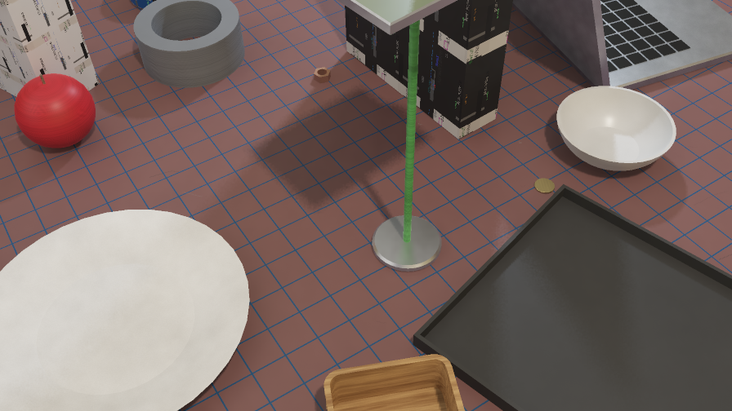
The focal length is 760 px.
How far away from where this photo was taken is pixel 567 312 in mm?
616

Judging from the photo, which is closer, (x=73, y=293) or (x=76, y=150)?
(x=73, y=293)

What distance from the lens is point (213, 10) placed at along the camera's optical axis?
852mm

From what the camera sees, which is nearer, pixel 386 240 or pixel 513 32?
pixel 386 240

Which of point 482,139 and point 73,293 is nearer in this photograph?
point 73,293

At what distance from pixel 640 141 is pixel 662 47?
0.15 metres

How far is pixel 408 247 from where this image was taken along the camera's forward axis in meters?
0.66

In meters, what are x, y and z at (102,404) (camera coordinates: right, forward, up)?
(-0.194, 0.562, -0.147)

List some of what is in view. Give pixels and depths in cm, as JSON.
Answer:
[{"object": "bowl", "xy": [615, 127], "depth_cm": 76.3}, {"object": "coin", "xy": [544, 186], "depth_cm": 71.3}, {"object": "plate", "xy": [119, 315], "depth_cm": 62.0}, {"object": "nut", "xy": [322, 75], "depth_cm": 82.2}]

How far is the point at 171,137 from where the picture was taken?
771 millimetres

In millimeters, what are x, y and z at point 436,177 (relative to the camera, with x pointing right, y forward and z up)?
(67, 726, 27)

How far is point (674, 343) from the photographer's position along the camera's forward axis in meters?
0.59

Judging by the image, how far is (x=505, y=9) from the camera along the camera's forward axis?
0.68 metres

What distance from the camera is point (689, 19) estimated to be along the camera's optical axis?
2.872 ft

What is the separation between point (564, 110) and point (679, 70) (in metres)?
0.17

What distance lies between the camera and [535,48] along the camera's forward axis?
862 millimetres

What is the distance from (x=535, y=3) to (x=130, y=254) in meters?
0.51

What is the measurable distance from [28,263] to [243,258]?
178mm
